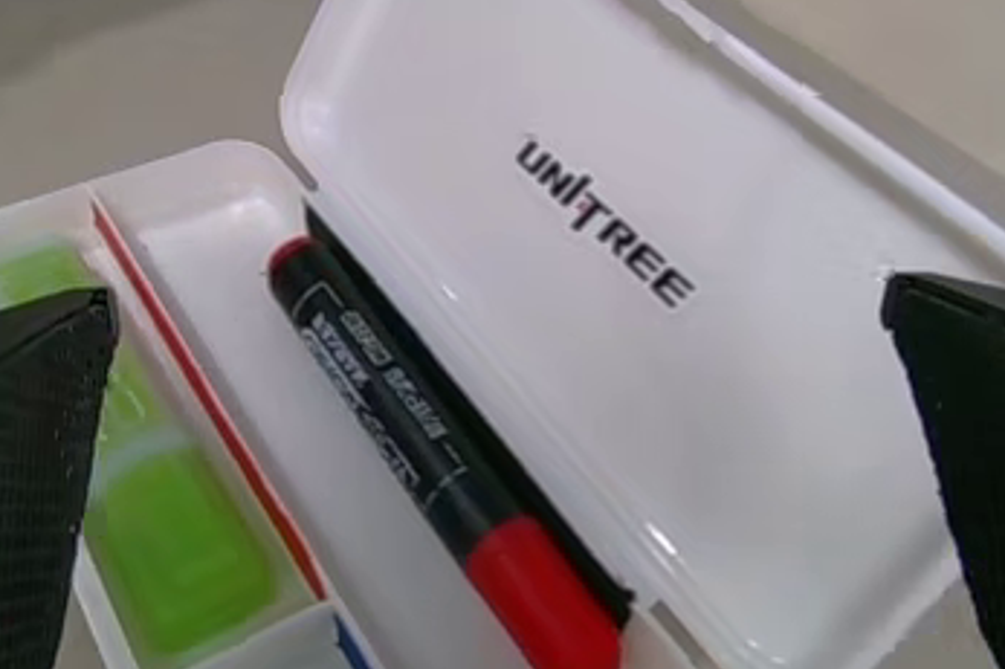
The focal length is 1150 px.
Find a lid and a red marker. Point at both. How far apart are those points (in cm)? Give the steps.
Lid: at (621, 221), depth ≈ 21.9 cm
Red marker: at (499, 545), depth ≈ 20.7 cm
Gap across the image ≈ 6.4 cm
Depth gap = 21.9 − 20.7 = 1.2 cm
Distance = √(gap across the image² + depth gap²) = √(6.4² + 1.2²) = 6.5 cm
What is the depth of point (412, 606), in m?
0.216
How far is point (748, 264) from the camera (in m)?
0.198
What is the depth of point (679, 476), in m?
0.206
